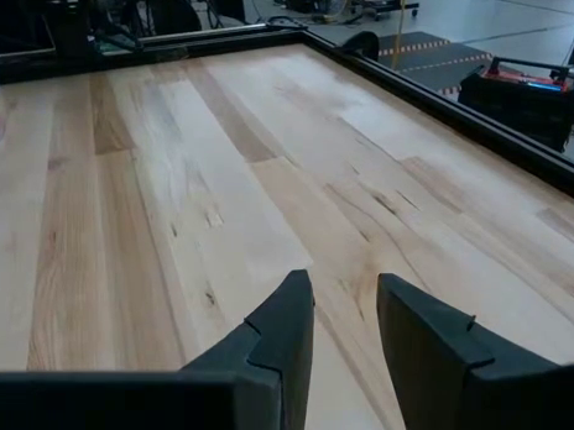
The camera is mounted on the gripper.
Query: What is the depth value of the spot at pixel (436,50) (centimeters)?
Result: 369.3 cm
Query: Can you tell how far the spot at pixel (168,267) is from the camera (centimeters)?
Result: 27.7 cm
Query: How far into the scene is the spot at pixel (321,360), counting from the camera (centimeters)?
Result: 21.4 cm
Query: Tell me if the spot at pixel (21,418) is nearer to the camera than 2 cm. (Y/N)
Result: N
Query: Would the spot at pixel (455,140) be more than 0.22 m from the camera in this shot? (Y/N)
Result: Y
